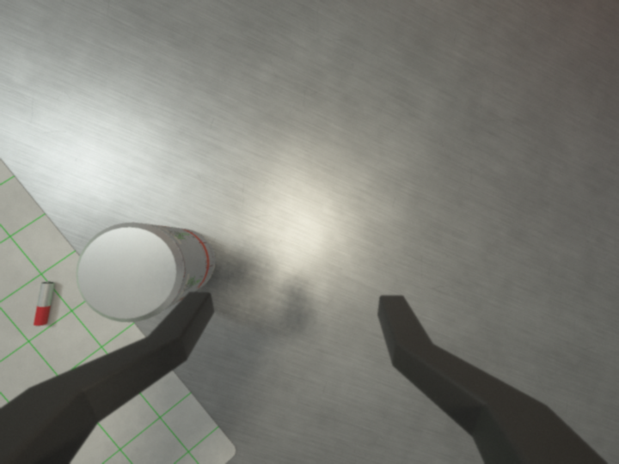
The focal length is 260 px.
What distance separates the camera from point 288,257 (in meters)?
0.31

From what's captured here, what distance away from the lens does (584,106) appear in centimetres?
37.2

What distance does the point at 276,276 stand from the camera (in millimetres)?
308

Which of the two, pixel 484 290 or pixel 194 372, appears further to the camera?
pixel 484 290

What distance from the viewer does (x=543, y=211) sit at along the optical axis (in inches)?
14.08

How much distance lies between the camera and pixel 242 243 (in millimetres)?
304

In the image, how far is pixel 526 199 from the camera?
1.164 feet

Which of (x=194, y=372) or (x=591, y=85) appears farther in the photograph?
(x=591, y=85)

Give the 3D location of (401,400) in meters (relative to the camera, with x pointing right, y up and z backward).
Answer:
(0.115, -0.213, -0.323)

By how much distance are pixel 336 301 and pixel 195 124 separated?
27.1 centimetres

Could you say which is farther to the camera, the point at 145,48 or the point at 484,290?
the point at 484,290

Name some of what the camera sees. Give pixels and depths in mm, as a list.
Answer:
- battery (44, 303): 267 mm
- can (142, 269): 187 mm

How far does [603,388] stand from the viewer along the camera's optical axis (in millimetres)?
360

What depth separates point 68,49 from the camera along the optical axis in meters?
0.29

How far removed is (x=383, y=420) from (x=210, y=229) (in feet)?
1.04

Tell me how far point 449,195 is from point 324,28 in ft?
0.88

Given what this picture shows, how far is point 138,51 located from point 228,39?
0.10 meters

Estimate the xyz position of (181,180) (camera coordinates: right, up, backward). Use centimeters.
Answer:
(-14.8, 6.0, -29.8)
